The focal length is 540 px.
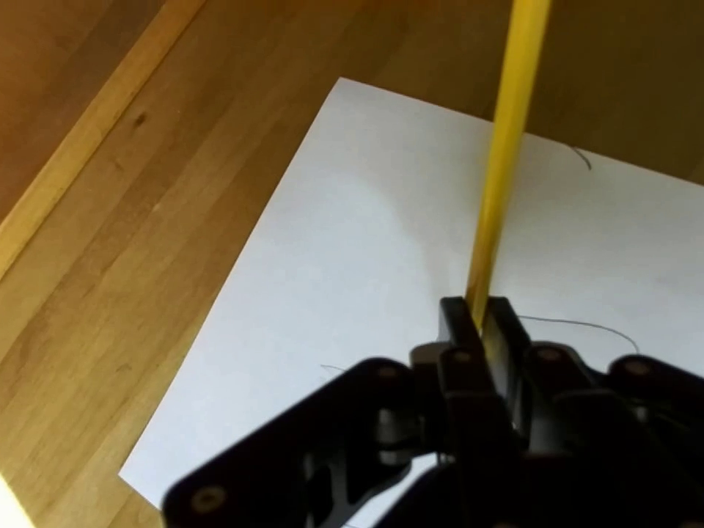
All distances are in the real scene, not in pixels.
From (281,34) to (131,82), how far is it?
0.094 meters

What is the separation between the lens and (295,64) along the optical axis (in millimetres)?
286

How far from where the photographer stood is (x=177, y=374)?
0.855 ft

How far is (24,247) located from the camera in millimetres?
327

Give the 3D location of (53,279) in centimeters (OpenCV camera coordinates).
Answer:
(-16.6, 0.8, 31.1)

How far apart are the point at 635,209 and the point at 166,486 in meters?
0.230

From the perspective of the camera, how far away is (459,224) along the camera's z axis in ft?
0.737

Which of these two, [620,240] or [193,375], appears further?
[193,375]

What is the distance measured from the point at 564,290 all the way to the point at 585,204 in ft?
0.117

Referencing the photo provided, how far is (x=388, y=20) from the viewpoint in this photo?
0.270 meters

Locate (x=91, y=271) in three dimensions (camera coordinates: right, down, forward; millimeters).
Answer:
(-142, 4, 302)

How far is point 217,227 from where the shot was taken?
276 millimetres

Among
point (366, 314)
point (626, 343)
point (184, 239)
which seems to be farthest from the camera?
point (184, 239)

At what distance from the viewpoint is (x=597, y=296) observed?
0.638 feet

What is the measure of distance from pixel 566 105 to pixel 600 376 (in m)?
0.137

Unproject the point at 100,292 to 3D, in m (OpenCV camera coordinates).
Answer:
(-0.134, 0.015, 0.295)

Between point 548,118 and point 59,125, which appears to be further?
point 59,125

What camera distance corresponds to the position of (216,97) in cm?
30.2

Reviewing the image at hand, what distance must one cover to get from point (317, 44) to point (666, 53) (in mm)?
165

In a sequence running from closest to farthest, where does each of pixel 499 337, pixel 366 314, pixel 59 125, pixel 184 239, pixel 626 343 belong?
pixel 499 337
pixel 626 343
pixel 366 314
pixel 184 239
pixel 59 125

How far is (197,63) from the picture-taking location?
31.5cm

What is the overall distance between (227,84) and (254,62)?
1.9 cm
